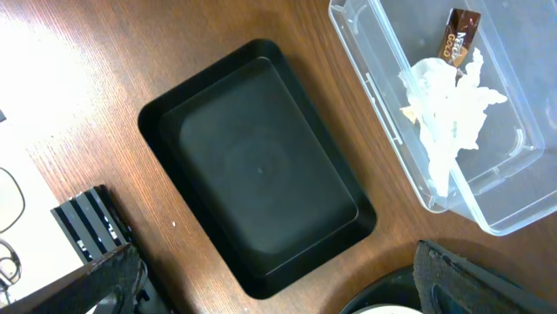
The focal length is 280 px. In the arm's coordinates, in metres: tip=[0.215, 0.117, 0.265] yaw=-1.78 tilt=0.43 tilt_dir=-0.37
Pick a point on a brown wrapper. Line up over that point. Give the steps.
Brown wrapper: pixel (459, 39)
Spot straight below the gripper: (262, 176)
Error right in the picture ~ 0.248 m
Error up in the picture ~ 0.177 m
Picture right, in the arm's axes = (cos(yaw), sin(yaw)) = (cos(-1.78), sin(-1.78)) = (-0.208, -0.978)
Picture up, in the arm's axes = (-sin(yaw), cos(yaw)) = (0.978, -0.208)
Move = error right * picture right + error up * picture up = 0.248 * (-0.208, -0.978) + 0.177 * (0.978, -0.208) = (0.122, -0.279) m
Target = tip + move = (0.215, 0.117) + (0.122, -0.279) = (0.337, -0.162) m
Length of the move = sqrt(0.122**2 + (-0.279)**2) = 0.305 m
Lined up already (within 0.02 m)? 0.305 >= 0.02, so no
